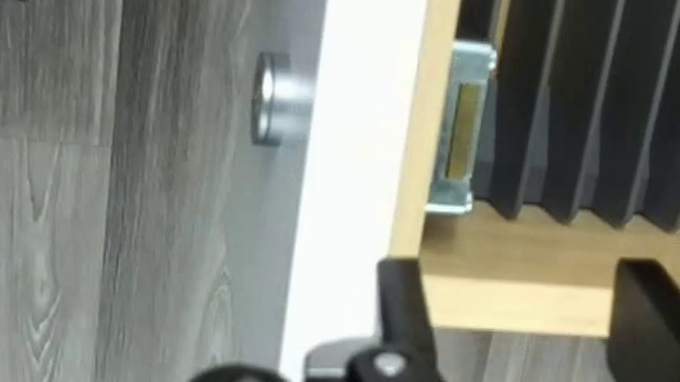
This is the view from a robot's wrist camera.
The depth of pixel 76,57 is 963 mm.
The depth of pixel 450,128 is 220 mm.
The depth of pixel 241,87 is 998 mm.
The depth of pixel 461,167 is 225 mm.
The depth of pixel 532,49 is 266 mm.
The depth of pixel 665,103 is 284 mm.
